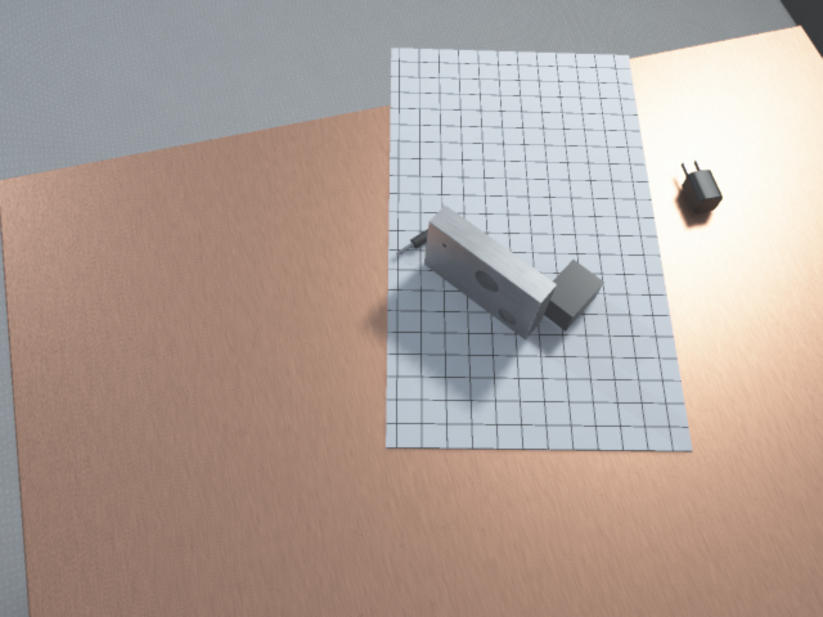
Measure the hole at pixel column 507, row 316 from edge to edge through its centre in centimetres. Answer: 1.8 cm
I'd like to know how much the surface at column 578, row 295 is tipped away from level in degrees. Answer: 0°
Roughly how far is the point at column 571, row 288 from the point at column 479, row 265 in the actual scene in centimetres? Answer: 8.5 cm
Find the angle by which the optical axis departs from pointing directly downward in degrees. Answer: 27°
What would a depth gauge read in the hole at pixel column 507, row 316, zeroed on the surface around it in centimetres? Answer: 0.3 cm
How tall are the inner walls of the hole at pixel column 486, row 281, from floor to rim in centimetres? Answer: 0.5 cm
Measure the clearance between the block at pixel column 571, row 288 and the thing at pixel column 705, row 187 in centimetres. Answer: 13.0 cm
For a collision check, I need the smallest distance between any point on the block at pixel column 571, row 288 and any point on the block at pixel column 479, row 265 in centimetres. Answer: 0.8 cm
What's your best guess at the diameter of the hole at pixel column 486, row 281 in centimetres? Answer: 2.3 cm
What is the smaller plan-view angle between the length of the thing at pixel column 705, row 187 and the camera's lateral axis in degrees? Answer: 78°
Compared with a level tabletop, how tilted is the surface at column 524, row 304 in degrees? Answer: 90°
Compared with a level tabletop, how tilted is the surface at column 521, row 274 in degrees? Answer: 0°
